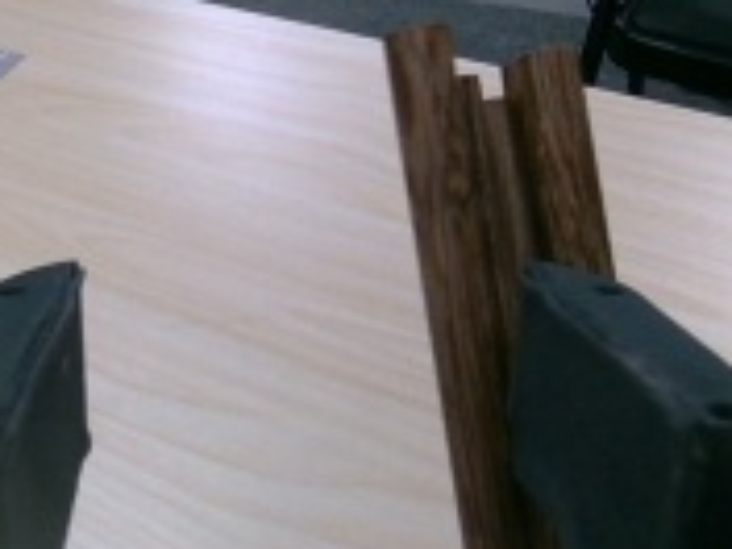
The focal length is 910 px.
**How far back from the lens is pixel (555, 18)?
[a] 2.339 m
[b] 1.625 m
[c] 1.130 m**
[b]

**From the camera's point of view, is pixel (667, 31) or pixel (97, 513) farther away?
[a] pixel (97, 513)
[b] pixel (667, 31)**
[b]

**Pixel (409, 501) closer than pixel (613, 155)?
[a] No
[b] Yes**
[b]

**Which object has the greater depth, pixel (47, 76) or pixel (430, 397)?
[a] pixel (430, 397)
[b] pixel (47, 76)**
[b]

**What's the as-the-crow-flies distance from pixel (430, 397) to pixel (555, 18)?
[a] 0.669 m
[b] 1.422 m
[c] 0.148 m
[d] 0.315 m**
[b]

